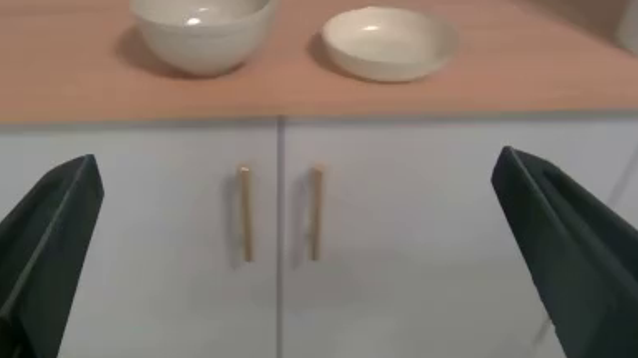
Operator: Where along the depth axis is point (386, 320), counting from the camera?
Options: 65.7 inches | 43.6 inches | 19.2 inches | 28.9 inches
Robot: 28.9 inches
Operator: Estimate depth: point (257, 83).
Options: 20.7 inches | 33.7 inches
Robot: 20.7 inches
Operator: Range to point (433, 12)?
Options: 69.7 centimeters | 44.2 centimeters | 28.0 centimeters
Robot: 69.7 centimeters
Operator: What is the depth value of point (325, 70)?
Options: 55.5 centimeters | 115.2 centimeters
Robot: 55.5 centimeters
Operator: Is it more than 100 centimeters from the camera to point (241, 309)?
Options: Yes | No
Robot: No
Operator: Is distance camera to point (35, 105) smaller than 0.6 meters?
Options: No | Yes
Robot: Yes
